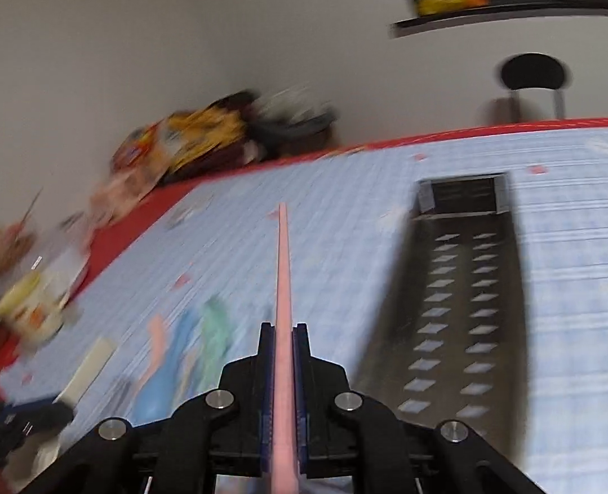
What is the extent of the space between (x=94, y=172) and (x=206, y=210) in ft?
1.692

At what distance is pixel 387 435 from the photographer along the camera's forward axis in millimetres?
64

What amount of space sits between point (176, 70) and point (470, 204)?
3.956ft

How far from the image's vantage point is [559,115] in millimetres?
918

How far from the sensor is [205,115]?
1.094 m

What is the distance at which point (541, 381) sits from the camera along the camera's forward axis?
0.536ft

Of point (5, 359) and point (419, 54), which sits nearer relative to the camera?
point (5, 359)

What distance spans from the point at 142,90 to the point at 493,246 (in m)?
1.138

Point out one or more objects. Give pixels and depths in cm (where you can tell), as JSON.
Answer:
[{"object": "metal tray", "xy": [464, 297], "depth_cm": 24.4}, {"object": "pink chopstick", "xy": [284, 286]}]

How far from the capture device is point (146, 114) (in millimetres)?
1013

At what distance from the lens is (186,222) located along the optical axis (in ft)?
1.918

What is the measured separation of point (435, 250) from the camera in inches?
11.95

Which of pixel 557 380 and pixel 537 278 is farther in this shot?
pixel 537 278

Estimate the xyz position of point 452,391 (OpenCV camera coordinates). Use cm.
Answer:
(9.2, 8.8, 18.7)

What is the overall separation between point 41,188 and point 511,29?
1531mm

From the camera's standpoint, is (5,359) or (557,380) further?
(5,359)

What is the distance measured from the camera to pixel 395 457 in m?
0.057

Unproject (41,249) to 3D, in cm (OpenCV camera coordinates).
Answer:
(-44.5, 0.6, 46.7)
